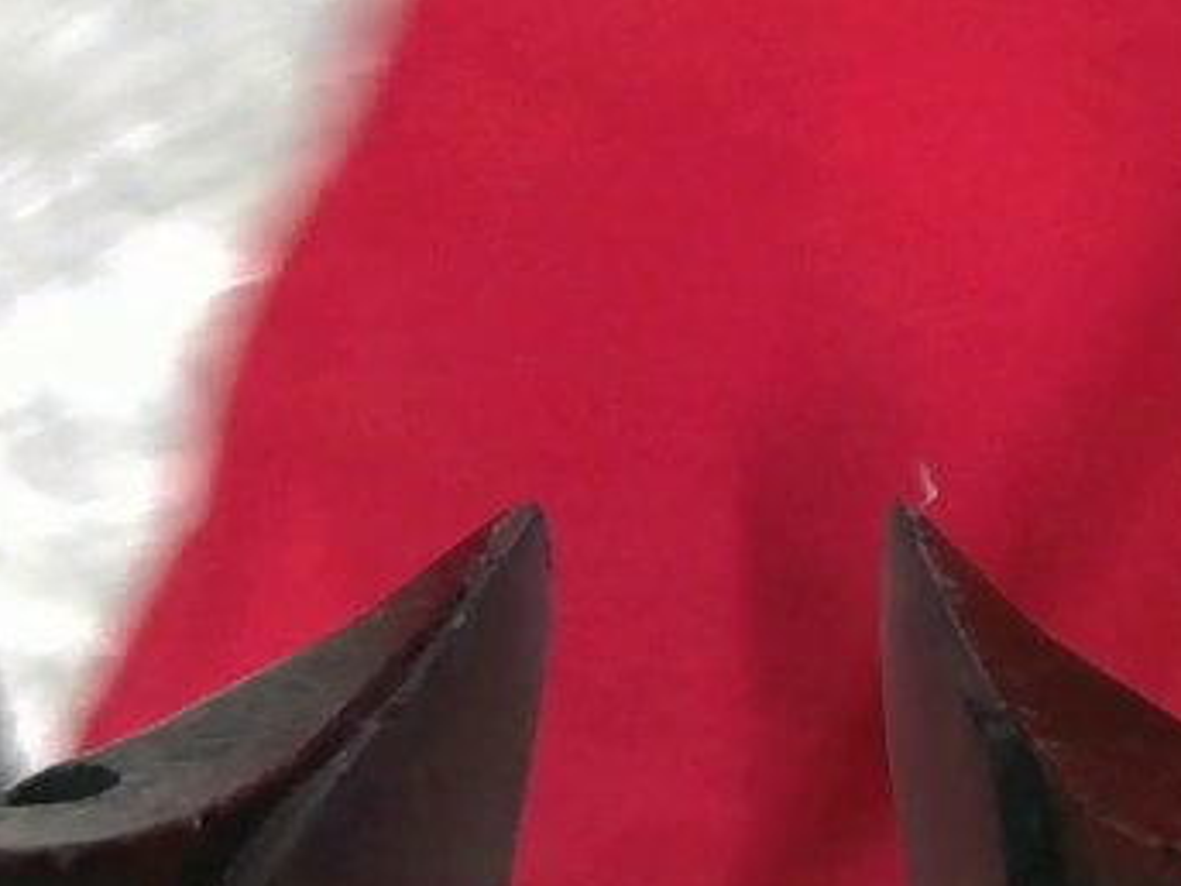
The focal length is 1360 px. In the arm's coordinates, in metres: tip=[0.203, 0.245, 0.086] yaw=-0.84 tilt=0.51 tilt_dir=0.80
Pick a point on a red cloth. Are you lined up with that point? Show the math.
Red cloth: at (1168, 53)
Going straight down, the gripper lands at: (747, 339)
Error right in the image ≈ 0.060 m
Error up in the image ≈ 0.044 m
Image right, in the arm's axes = (cos(yaw), sin(yaw)) = (cos(-0.84), sin(-0.84)) = (0.667, -0.745)
Image up, in the arm's axes = (-sin(yaw), cos(yaw)) = (0.745, 0.667)
Move = error right · image right + error up · image up = 0.060 · (0.667, -0.745) + 0.044 · (0.745, 0.667) = (0.073, -0.015) m
Target = tip + move = (0.203, 0.245) + (0.073, -0.015) = (0.276, 0.230) m
Distance to move = √(0.073² + (-0.015)²) = 0.075 m
Lined up (within 0.02 m)? 0.075 ≥ 0.02, so no
